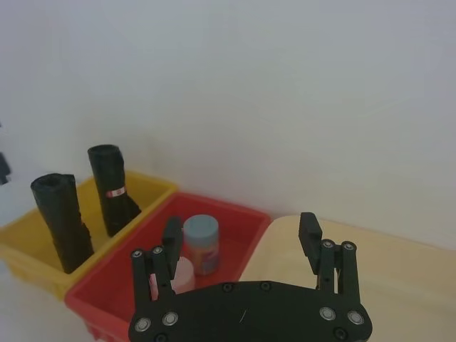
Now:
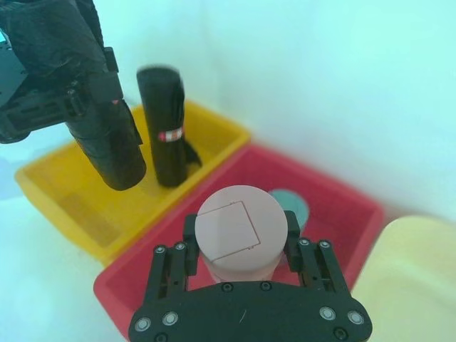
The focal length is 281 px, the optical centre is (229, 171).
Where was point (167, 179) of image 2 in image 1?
[114, 225]
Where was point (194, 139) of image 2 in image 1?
[136, 198]
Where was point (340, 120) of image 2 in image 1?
[231, 164]
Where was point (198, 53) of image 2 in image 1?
[131, 134]
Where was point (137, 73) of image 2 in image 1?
[88, 151]
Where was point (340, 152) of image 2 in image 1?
[237, 185]
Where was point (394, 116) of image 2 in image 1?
[258, 155]
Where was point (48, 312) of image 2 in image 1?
out of view
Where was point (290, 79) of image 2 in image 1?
[195, 143]
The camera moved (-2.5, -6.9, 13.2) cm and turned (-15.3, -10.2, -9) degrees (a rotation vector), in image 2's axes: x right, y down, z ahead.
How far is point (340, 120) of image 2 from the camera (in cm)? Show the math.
Same point in image 1: (231, 164)
Lens distortion: small
With the camera's turn undone = (231, 164) rotated by (15.3, 10.2, 9) degrees = (290, 90)
Shift in x = 290 - 340 = -50 px
Pixels from centre = 290 - 229 = 61 px
Depth = (focal length * move right - pixels from centre * move ahead) / shift = (281 * (-2.5) - 61 * 13.2) / (-50) = (-702.5 - 805.2) / (-50) = -1507.7 / (-50) = 30.2 cm
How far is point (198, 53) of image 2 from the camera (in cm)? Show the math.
Same point in image 1: (131, 134)
Lens distortion: small
With the camera's turn undone = (131, 134) rotated by (15.3, 10.2, 9) degrees = (192, 45)
Shift in y = 45 - 53 = -8 px, too small to triangulate
Estimated depth ~ 37.0 cm
